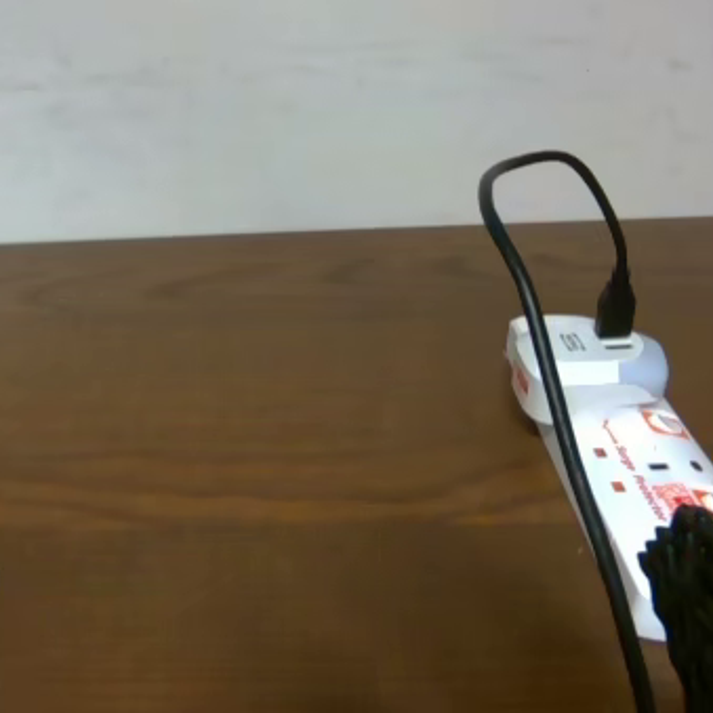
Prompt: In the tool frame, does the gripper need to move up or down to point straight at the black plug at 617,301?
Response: down

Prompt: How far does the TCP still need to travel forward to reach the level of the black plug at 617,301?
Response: 0.235 m

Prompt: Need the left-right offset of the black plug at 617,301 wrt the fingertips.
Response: right by 0.151 m

